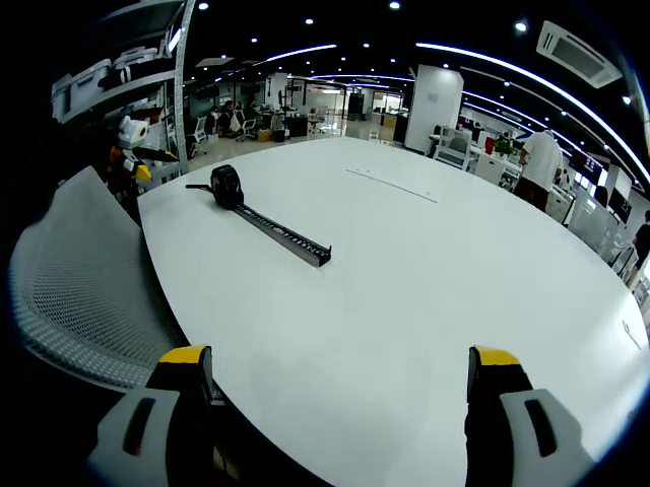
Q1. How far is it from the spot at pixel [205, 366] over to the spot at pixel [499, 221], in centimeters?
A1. Roughly 72.1cm

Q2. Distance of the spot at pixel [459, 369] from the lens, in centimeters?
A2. Roughly 18.6cm

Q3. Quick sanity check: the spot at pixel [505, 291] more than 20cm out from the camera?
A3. Yep

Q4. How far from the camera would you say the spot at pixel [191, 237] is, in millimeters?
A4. Roughly 334mm

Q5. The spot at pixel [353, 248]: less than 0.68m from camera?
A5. Yep

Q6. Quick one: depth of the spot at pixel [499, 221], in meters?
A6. Roughly 0.505m

